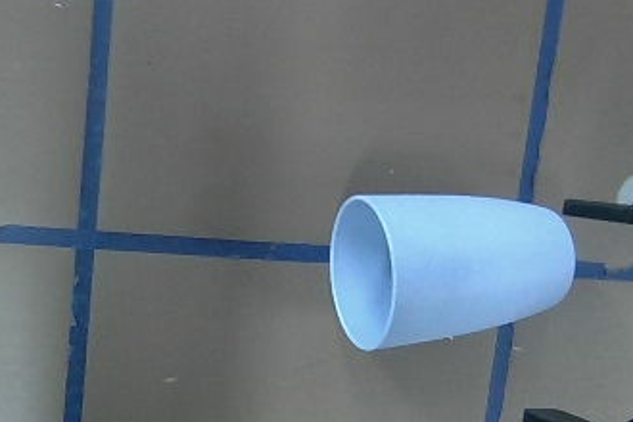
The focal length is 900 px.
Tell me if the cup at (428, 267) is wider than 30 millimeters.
yes
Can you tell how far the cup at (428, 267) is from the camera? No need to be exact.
approx. 413 millimeters
